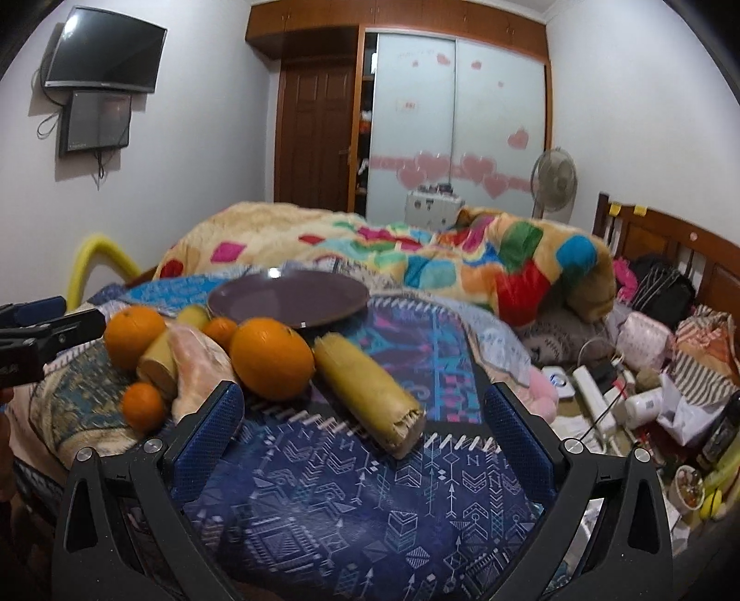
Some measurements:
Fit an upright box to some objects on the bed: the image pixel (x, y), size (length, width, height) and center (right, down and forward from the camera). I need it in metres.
yellow corn cob: [395, 419]; [0.107, 0.028, 0.030]; [-0.006, 0.063, 0.186] m

